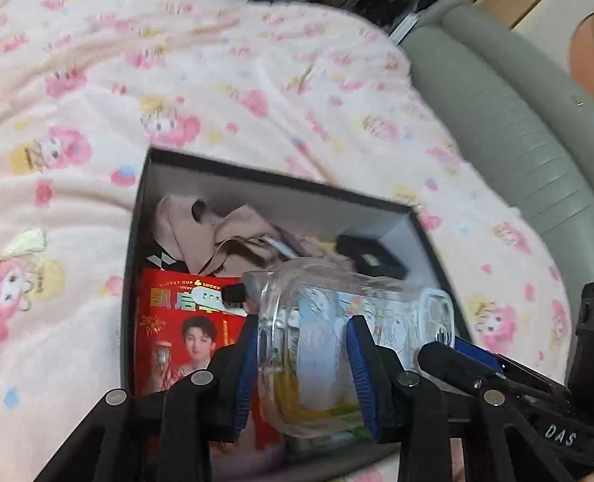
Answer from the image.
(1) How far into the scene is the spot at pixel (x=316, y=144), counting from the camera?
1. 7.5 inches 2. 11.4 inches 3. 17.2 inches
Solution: 3
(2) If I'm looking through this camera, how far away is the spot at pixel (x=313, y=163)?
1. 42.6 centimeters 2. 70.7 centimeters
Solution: 1
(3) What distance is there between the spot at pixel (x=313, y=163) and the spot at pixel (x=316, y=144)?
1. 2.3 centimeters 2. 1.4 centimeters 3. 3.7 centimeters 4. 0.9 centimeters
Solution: 3
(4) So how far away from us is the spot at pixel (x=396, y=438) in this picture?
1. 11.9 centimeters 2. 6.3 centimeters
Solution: 2
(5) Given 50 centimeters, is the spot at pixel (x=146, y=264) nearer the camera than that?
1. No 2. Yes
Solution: 2
